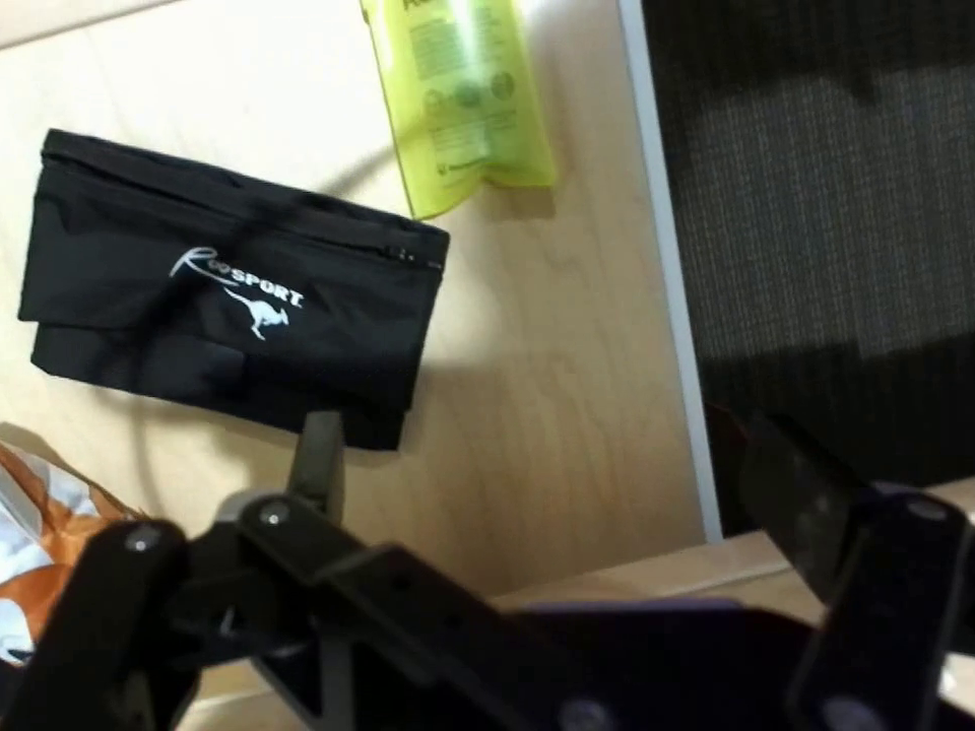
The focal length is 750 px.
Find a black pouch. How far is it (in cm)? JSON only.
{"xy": [230, 292], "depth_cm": 30.7}
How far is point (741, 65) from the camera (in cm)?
91.9
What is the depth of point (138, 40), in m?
0.299
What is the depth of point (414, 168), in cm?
29.9
